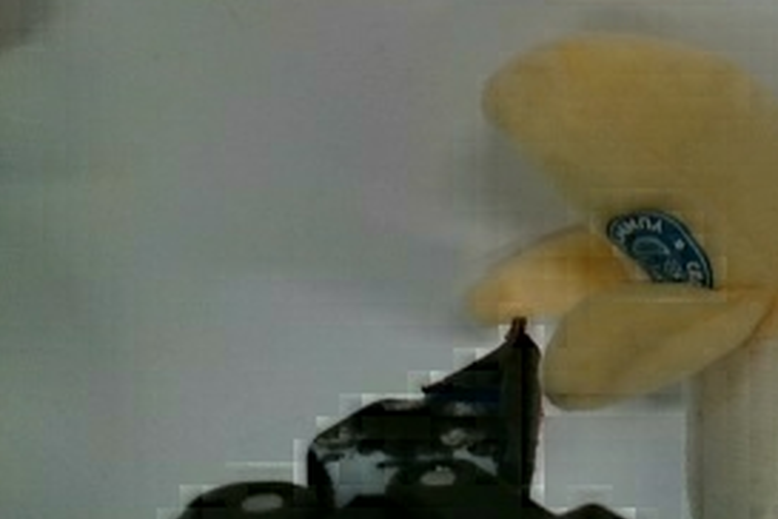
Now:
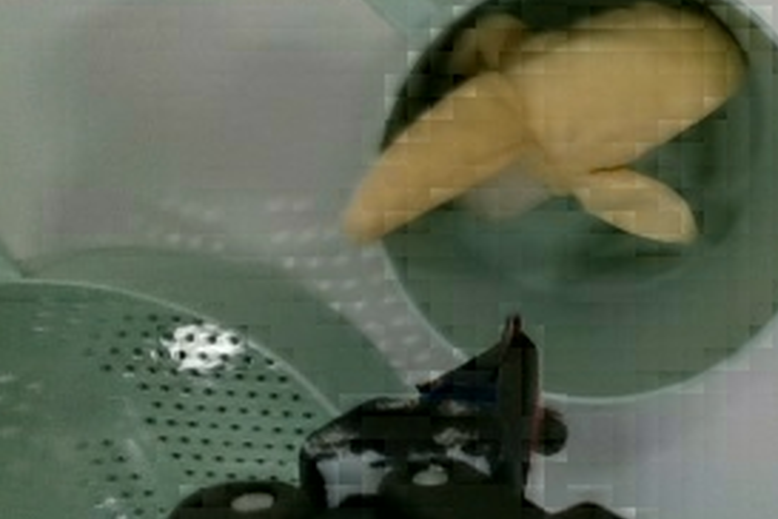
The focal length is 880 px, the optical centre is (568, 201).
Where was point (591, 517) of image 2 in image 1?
on the gripper
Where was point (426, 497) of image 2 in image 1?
on the gripper
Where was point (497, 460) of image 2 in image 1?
on the gripper
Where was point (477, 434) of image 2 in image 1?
on the gripper
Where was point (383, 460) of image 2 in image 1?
on the gripper
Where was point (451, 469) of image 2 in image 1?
on the gripper
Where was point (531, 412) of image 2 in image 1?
on the gripper
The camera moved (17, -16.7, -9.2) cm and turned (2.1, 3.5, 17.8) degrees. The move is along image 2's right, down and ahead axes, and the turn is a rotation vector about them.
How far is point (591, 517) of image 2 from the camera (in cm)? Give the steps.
Match in image 1: it moves with the camera, so can't triangulate
Depth by eye ≈ 8.4 cm
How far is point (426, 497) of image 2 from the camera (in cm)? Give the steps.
Match in image 1: it moves with the camera, so can't triangulate
Depth by eye ≈ 9.6 cm
